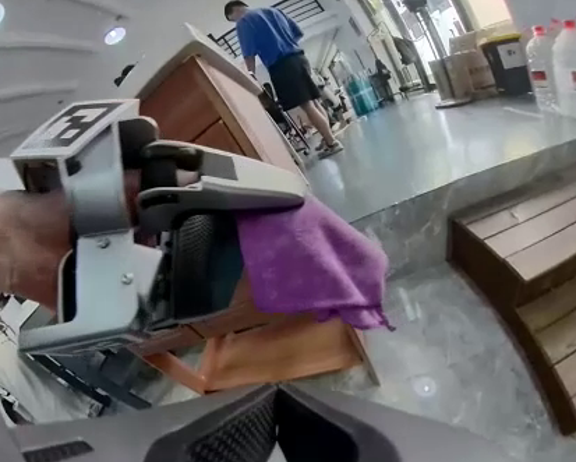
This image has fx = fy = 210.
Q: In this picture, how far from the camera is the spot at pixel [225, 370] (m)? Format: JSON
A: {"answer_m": 0.613}
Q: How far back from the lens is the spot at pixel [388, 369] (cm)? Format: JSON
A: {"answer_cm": 49.6}
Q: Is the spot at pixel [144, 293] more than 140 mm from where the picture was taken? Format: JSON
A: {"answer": false}
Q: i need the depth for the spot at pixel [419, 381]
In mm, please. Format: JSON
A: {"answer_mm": 426}
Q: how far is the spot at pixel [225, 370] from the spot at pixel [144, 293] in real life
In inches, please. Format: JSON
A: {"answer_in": 28.3}
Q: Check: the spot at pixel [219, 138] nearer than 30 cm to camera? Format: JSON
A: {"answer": true}
